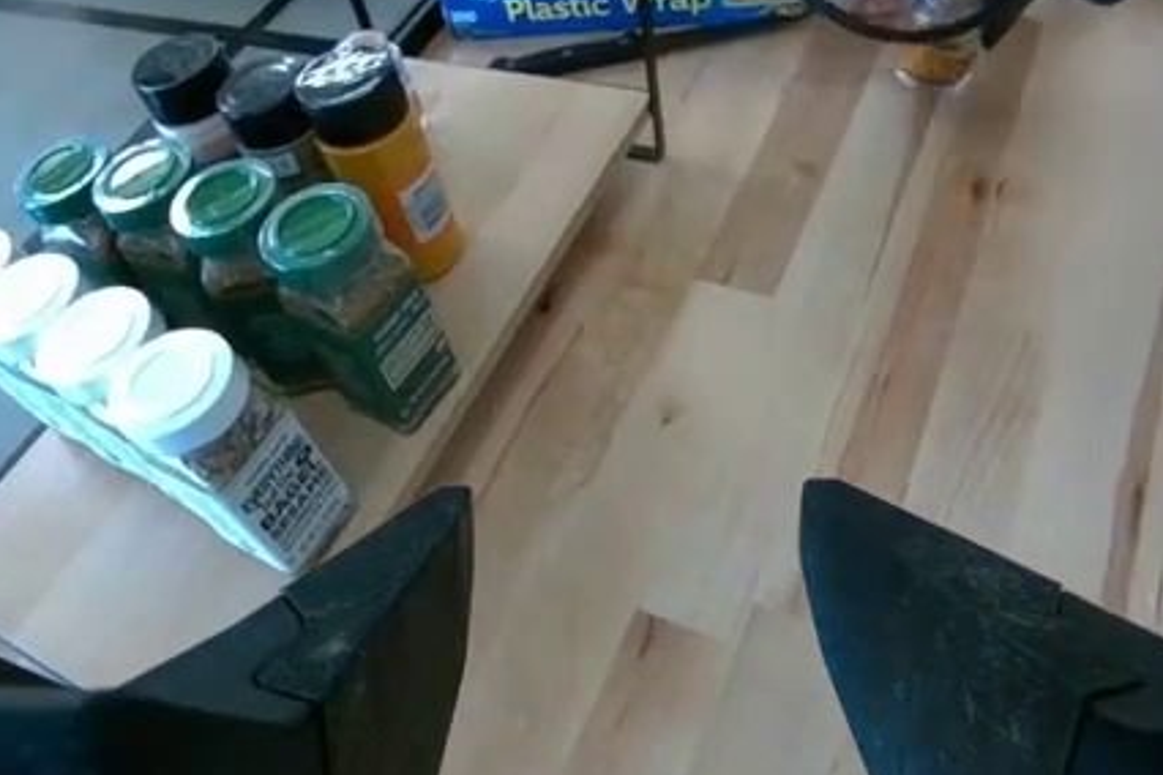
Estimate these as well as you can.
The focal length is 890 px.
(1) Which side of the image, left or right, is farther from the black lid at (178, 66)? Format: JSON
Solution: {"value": "right"}
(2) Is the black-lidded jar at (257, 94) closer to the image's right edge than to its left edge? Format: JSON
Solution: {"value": "no"}
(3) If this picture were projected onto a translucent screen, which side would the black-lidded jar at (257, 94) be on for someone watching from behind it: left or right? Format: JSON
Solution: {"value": "right"}
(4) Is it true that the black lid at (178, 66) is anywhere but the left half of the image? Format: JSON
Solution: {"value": "no"}
